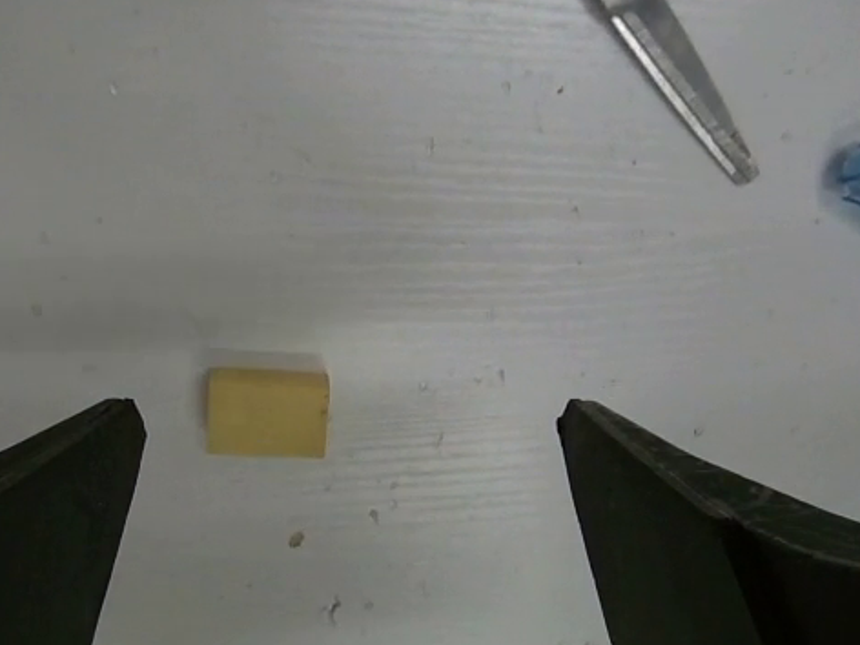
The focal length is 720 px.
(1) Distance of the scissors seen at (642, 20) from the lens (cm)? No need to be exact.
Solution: about 19 centimeters
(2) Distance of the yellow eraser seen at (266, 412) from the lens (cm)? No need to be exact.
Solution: about 19 centimeters
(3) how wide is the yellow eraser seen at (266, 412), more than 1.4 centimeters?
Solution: yes
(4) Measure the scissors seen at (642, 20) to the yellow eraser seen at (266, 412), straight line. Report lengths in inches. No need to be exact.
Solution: about 6 inches
